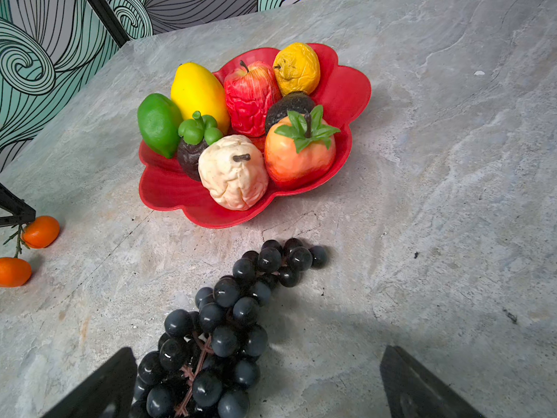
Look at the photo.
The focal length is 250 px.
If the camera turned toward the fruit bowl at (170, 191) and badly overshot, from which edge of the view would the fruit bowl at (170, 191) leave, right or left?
right
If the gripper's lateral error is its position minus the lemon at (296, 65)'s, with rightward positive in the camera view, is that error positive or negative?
negative
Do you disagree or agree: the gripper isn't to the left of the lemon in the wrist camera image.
disagree
